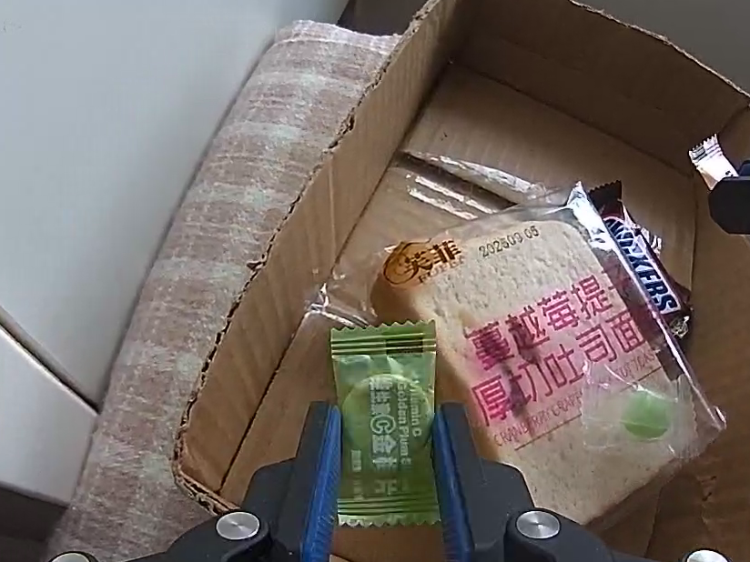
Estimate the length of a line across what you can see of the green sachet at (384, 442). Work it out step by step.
True size ≈ 4.6 cm
Edge pixels: (382, 326), (387, 524)
Apparent size = sqrt((387 - 382)^2 + (524 - 326)^2) = 198 px
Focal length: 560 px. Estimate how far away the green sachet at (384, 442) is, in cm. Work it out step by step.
Distance from the camera = focal length * true size / apparent size = 560 * 4.6 / 198 = 13.0 cm
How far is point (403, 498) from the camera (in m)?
0.12
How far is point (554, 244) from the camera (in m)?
0.18
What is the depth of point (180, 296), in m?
0.21
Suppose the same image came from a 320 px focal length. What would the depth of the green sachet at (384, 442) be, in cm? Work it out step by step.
Distance from the camera = focal length * true size / apparent size = 320 * 4.6 / 198 = 7.4 cm
